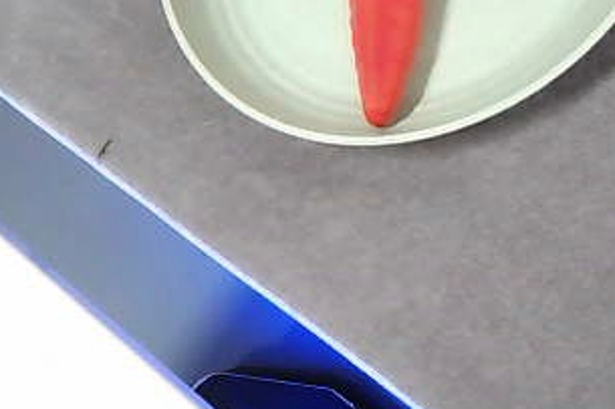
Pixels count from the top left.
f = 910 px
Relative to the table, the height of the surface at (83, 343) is 0.0 cm.
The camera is 33.4 cm above the table.
